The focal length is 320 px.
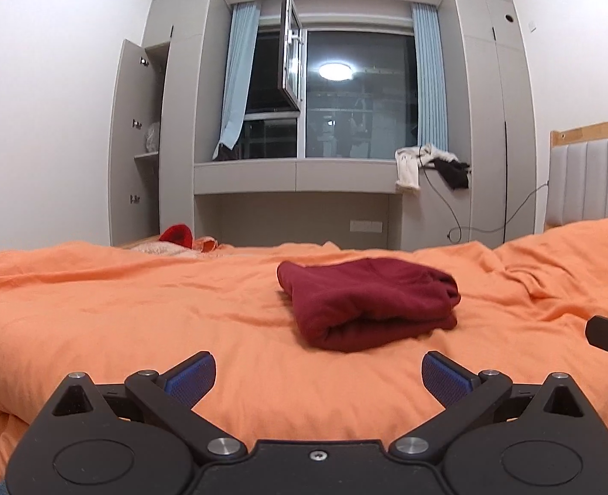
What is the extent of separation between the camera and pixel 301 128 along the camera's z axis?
2581 mm

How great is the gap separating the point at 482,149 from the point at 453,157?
221 mm

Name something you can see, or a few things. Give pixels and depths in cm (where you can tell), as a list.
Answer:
- orange bed cover (101,307)
- dark red garment (369,309): 33.3 cm

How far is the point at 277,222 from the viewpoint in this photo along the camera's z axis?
2.555m

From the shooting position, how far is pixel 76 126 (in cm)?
147.8

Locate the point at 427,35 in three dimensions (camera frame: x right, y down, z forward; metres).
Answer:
(1.022, -1.874, 2.191)

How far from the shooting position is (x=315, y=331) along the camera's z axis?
0.314 metres

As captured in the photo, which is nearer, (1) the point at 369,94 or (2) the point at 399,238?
(2) the point at 399,238

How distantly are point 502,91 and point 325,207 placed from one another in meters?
1.664

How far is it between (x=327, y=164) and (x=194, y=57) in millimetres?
1275

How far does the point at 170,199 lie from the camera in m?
2.063

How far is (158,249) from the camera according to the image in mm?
1090

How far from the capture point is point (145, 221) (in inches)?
90.04

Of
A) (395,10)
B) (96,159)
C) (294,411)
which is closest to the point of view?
(294,411)

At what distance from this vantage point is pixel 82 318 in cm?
30.5

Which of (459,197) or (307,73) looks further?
(307,73)

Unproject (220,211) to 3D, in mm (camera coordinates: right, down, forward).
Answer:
(-674, -298, 2516)

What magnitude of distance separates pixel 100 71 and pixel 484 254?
2.338m
